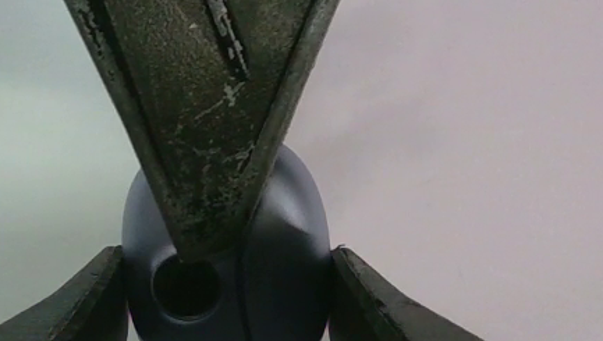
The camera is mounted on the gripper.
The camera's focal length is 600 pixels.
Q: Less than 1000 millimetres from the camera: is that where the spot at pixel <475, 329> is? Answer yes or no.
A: yes
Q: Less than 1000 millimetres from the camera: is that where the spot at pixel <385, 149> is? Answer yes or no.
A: yes
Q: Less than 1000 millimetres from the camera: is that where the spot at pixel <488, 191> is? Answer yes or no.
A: yes
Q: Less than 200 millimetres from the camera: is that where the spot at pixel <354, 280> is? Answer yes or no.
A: yes
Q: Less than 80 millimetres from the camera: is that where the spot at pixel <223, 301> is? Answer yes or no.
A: no
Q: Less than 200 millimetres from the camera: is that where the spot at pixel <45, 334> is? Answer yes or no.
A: yes
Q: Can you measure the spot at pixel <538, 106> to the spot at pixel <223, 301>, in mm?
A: 413 millimetres
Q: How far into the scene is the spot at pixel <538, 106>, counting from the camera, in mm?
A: 480 millimetres
